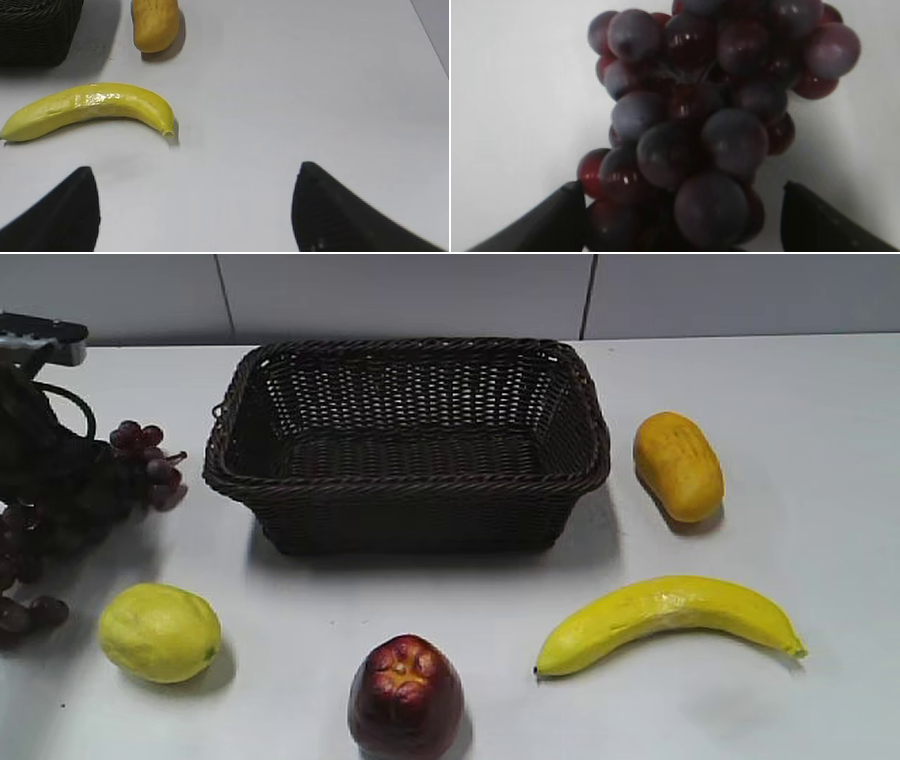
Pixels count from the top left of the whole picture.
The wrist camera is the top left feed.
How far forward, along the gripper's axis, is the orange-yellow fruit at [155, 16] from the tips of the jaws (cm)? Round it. The orange-yellow fruit at [155, 16] is 39 centimeters ahead.
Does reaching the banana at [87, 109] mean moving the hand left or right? Pretty sure it's left.
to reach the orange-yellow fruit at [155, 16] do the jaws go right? No.
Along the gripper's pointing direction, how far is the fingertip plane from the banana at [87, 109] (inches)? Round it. Still 11 inches.
